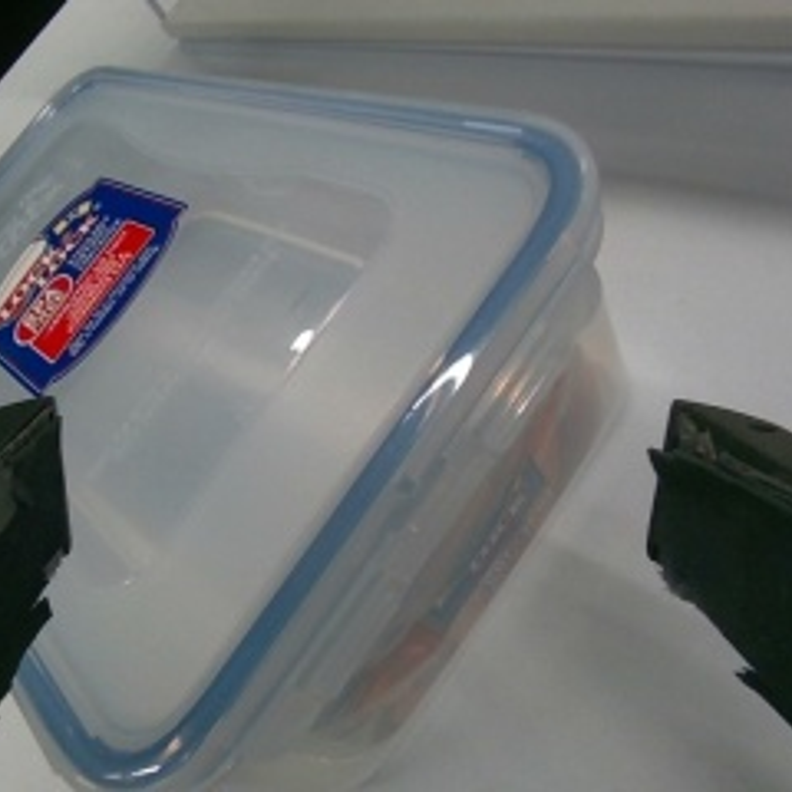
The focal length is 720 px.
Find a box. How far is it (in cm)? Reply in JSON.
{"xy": [259, 265], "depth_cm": 13.4}
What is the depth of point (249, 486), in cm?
11.1
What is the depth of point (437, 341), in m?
0.109
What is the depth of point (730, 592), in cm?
7.9
